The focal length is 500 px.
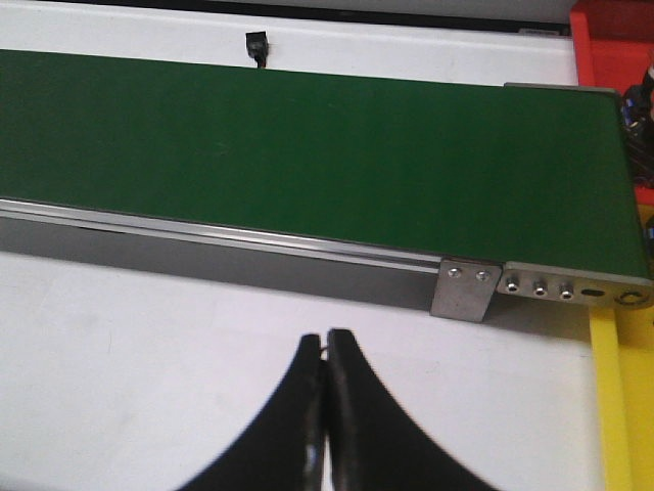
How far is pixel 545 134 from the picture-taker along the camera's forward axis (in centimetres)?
33.2

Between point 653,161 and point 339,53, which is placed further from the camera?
point 339,53

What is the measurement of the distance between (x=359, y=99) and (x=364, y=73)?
0.457 ft

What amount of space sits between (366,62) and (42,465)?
1.376 ft

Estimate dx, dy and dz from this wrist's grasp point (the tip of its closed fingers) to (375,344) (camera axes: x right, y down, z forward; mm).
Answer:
(31, 41, 214)

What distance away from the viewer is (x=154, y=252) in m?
0.35

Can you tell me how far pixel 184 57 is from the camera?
1.717ft

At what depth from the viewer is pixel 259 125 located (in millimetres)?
355

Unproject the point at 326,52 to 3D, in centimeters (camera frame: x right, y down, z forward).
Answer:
(0.3, -18.3, 51.2)

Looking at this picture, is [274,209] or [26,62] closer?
[274,209]

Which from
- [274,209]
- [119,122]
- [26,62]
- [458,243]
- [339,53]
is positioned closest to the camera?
[458,243]

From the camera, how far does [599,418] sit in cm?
29.5

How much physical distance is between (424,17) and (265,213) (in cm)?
33.7

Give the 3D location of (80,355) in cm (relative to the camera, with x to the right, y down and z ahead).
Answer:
(-16.3, 8.1, 34.0)

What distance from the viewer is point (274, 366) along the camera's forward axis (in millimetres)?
326

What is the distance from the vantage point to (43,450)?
305 millimetres

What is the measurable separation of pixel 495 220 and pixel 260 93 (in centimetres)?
19.3

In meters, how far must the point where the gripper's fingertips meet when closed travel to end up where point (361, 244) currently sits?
0.18

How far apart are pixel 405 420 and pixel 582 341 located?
11.45 inches

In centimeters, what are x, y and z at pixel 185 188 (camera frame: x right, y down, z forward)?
(-8.9, -2.9, 32.5)

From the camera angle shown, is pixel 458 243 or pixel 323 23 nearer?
pixel 458 243

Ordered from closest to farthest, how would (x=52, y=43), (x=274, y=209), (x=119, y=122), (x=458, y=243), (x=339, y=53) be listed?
1. (x=458, y=243)
2. (x=274, y=209)
3. (x=119, y=122)
4. (x=339, y=53)
5. (x=52, y=43)

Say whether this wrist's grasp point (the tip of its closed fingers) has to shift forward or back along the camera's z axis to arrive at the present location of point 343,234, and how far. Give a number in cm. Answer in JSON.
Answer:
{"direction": "forward", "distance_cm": 18.0}

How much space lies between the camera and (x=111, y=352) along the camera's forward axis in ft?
1.11

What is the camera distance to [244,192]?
1.048ft

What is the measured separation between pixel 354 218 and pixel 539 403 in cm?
15.6

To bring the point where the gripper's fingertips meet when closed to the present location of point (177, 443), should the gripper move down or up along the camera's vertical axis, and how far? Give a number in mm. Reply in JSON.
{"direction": "down", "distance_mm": 93}
